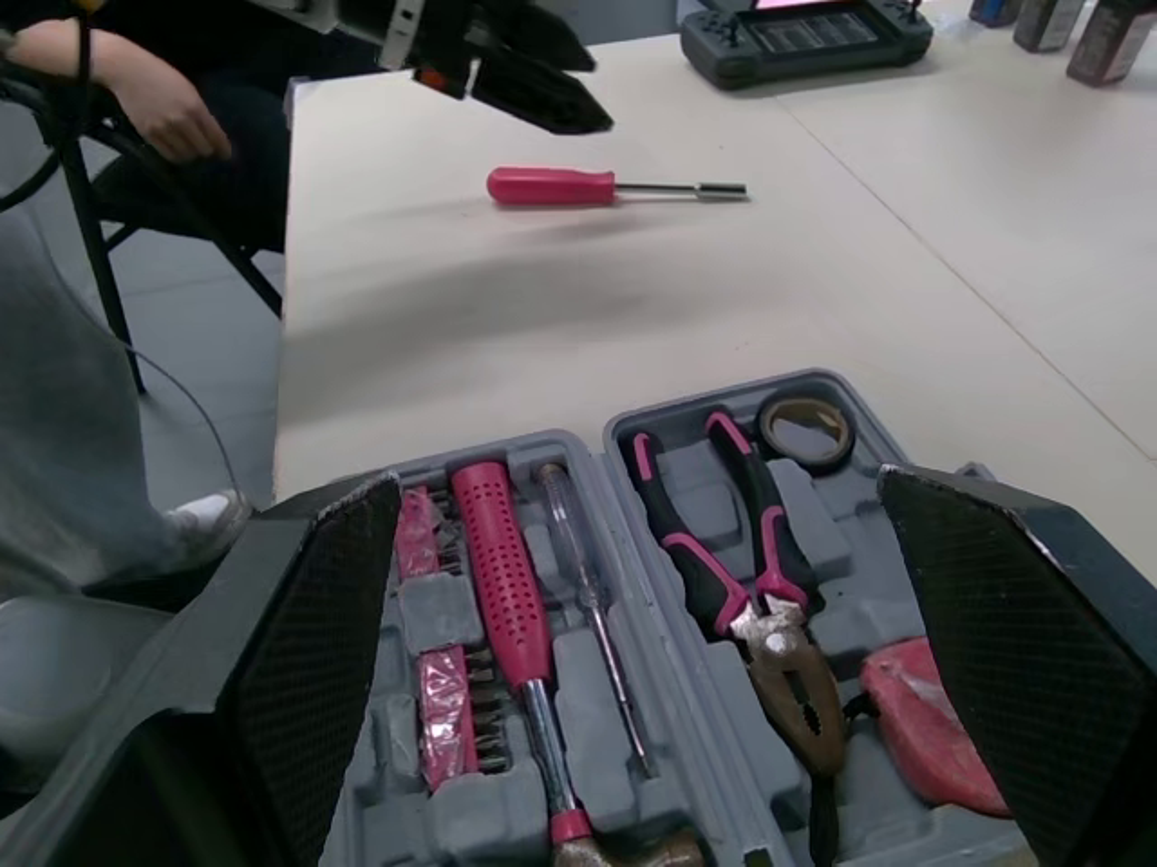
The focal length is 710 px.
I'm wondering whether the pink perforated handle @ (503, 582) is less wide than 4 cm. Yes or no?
yes
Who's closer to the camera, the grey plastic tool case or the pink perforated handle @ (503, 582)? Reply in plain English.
It's the grey plastic tool case.
